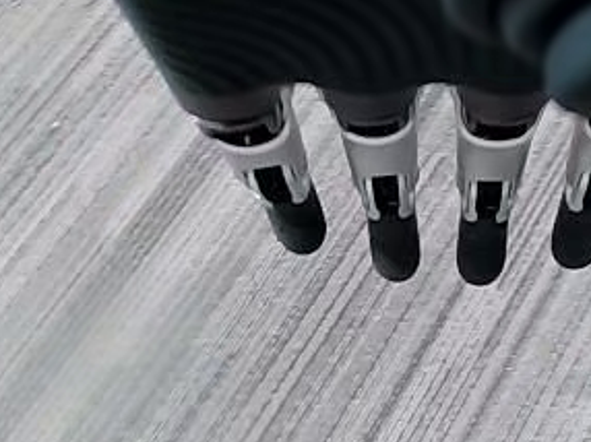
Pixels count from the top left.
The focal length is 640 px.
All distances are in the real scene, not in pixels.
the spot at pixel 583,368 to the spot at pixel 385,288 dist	0.16 metres
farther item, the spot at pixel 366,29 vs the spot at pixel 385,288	The spot at pixel 385,288
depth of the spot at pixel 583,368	0.43 metres
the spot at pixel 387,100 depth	0.10 metres
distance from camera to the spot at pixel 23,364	0.52 metres
